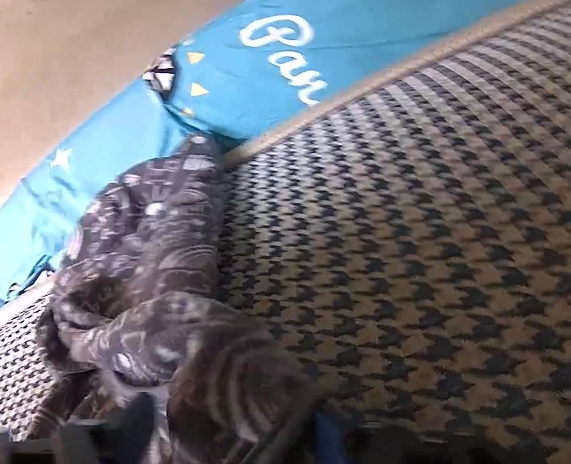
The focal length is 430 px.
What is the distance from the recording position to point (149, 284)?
0.305 m

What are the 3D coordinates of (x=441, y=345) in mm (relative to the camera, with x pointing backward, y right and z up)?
(-186, 74, -50)

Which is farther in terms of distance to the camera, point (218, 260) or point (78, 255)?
point (78, 255)

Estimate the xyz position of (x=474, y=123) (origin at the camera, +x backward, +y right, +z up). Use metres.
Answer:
(-0.314, 0.153, 0.091)

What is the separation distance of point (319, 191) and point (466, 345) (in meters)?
0.216

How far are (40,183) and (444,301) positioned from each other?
1.980 feet

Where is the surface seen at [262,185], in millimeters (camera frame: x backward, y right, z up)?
(-435, -23, 47)

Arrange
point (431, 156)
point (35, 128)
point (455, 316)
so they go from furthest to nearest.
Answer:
point (35, 128)
point (431, 156)
point (455, 316)

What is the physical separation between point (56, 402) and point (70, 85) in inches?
41.98

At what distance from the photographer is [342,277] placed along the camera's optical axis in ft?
0.891

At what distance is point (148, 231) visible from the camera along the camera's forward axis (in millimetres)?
375

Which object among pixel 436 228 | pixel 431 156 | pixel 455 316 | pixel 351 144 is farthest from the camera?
pixel 351 144

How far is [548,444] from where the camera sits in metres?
0.121

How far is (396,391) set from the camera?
18.1cm

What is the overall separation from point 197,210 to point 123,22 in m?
1.143

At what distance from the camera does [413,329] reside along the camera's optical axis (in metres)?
0.205

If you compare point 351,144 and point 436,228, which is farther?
point 351,144

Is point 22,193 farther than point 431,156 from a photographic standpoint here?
Yes

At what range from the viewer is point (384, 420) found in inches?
6.74

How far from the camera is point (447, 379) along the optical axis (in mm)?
171

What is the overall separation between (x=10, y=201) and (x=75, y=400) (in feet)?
1.483

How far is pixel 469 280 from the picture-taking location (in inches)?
8.13

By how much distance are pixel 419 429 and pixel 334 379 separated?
0.059 m
